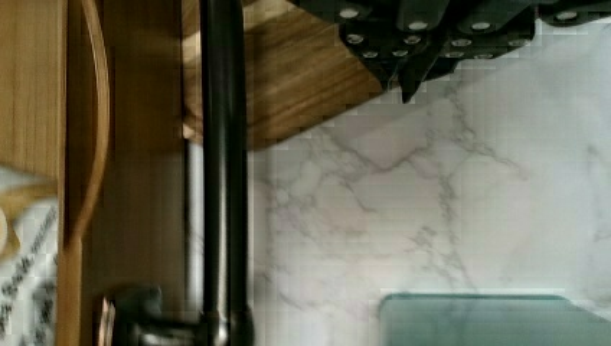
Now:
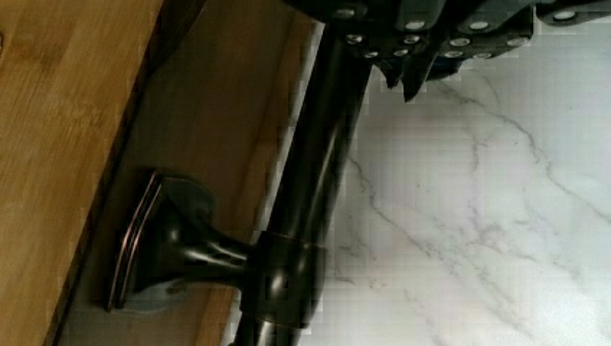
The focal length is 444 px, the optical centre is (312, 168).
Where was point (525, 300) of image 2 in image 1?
hidden
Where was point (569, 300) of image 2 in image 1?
hidden
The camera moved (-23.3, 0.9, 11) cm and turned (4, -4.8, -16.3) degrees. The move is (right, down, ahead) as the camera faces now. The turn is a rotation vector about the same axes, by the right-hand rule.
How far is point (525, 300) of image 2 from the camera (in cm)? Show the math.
In image 1: hidden, so can't triangulate
Depth by eye: about 20.1 cm
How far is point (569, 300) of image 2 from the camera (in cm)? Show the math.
In image 1: hidden, so can't triangulate
Depth by eye: about 19.8 cm
